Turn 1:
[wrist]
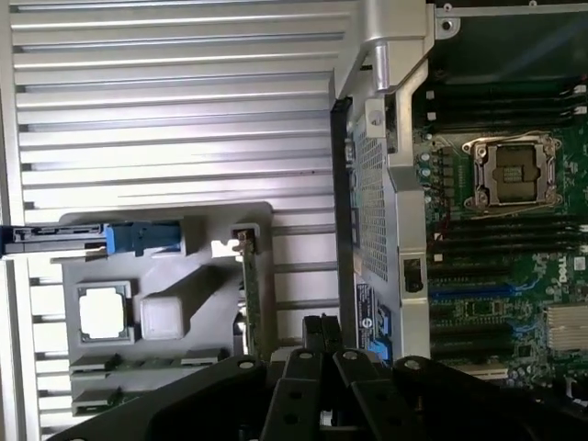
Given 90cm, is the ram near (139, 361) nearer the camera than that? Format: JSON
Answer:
{"answer": true}
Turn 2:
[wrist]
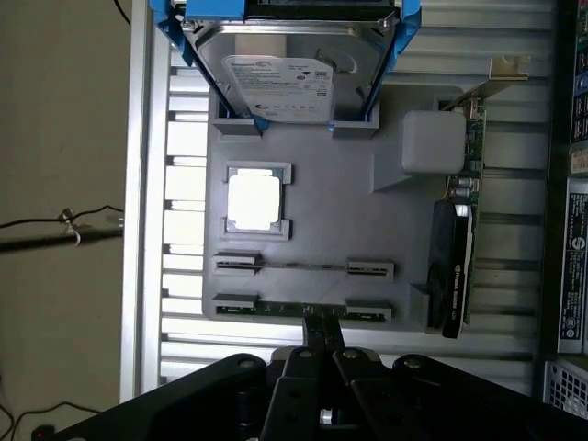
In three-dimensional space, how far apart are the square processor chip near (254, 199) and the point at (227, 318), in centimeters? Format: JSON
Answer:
{"answer_cm": 11.0}
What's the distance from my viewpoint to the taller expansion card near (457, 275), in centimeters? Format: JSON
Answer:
{"answer_cm": 23.2}
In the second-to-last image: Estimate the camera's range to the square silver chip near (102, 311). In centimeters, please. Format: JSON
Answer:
{"answer_cm": 35.6}
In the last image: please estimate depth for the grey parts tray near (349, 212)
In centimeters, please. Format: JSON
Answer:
{"answer_cm": 30.6}
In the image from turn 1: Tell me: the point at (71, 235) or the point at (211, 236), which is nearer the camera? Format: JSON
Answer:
{"answer": "point at (71, 235)"}
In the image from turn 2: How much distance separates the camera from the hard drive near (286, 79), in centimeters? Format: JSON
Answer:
{"answer_cm": 21.4}
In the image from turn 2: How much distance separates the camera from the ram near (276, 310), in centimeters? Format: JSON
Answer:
{"answer_cm": 29.9}
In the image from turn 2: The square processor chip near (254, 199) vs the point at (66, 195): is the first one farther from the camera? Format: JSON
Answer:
{"answer": false}
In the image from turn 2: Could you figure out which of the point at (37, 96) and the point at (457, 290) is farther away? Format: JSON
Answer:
{"answer": "point at (37, 96)"}
